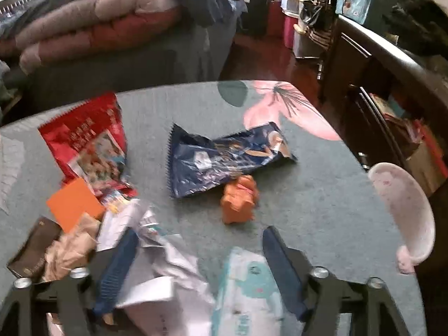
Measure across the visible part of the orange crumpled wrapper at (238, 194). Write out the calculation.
True size: about 3.8 cm
Opposite edges: (237, 177), (241, 222)
Size in the image = sqrt((241 - 237)^2 + (222 - 177)^2) = 45 px
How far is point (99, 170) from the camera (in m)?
0.197
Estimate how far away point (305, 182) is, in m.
0.195
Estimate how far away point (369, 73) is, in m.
0.622
